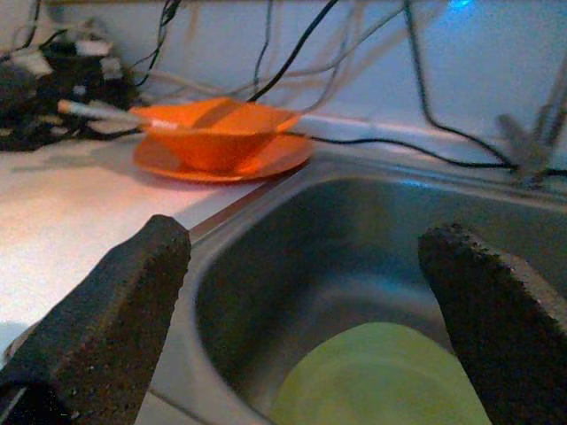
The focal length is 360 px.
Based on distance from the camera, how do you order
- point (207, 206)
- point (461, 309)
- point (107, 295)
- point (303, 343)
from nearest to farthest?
point (107, 295)
point (461, 309)
point (207, 206)
point (303, 343)

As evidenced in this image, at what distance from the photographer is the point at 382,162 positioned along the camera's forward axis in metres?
0.46

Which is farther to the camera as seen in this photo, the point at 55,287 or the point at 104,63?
the point at 104,63

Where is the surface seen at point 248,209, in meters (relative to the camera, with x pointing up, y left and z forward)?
(-0.005, 0.031, 0.335)

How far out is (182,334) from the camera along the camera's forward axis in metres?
0.19

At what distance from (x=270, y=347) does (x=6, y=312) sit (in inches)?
9.23

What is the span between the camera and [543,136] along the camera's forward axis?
0.38 m

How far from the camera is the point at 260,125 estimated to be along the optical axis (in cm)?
47.1

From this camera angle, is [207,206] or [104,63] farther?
[104,63]

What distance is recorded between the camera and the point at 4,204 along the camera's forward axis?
0.33 m

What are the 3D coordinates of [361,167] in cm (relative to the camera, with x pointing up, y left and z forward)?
(4.6, -10.1, 44.8)

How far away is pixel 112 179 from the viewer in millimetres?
390

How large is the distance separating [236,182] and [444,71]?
11.53 inches

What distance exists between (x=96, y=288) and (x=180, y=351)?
0.13 meters

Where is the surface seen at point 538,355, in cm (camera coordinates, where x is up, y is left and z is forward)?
(-2.7, -4.5, 6.2)

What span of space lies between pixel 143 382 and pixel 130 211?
277 millimetres

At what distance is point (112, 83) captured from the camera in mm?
641

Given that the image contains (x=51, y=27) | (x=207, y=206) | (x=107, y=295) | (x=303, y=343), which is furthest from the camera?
(x=51, y=27)

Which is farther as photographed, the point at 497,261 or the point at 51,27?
the point at 51,27

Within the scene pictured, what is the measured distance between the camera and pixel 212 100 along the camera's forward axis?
1.636 ft

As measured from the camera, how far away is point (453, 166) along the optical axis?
0.45 meters

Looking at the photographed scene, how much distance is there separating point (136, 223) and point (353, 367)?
0.820ft

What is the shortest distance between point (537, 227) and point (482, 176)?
0.08 meters
